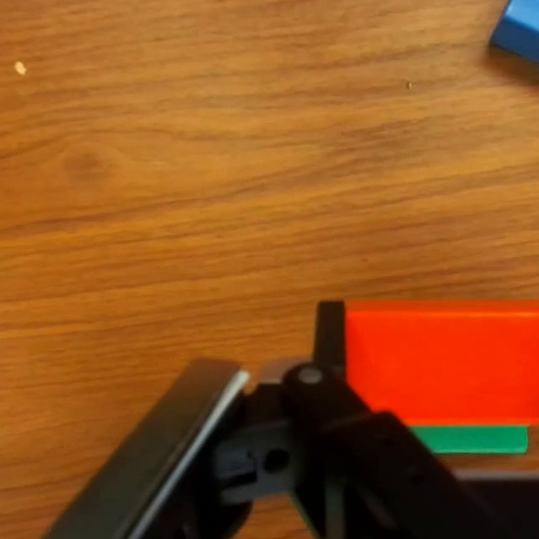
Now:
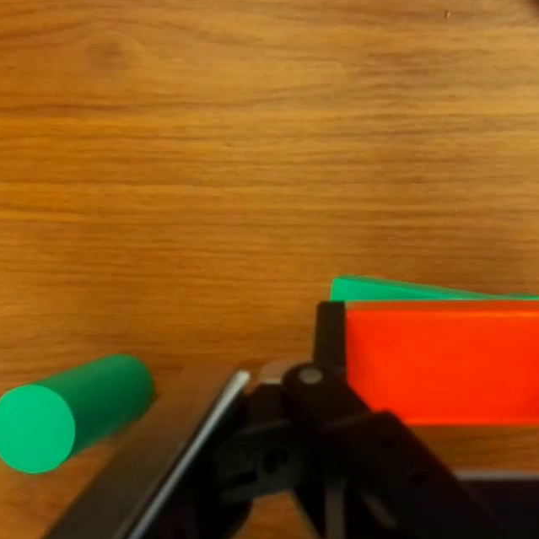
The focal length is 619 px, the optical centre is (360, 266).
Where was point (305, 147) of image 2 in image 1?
[293, 228]
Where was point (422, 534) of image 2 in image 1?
on the gripper
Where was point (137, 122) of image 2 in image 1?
[127, 227]
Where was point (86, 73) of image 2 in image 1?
[68, 187]
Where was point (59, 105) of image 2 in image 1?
[46, 221]
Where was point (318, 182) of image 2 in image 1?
[311, 260]
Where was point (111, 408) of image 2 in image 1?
hidden
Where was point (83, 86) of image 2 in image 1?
[68, 199]
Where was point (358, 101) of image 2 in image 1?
[337, 178]
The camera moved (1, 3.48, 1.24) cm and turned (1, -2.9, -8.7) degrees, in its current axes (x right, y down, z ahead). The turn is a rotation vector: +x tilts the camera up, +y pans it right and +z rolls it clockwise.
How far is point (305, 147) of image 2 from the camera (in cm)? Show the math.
In image 1: (293, 228)
Lens distortion: small
Without the rotation = (293, 228) rotated by (-1, 2.9, 8.7) degrees = (330, 232)
Shift in y = 232 - 147 = 85 px
Pixels from centre = 232 - 266 = -34 px
Depth = (focal length × move down - pixels from centre × move ahead) / shift = (619 × 3.48 - (-34) × 1.24) / 85 = (2154.12 - (-42.16)) / 85 = 2196.28 / 85 = 25.8 cm
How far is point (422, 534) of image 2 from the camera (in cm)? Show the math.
In image 1: it moves with the camera, so can't triangulate
Estimated depth ≈ 7.4 cm
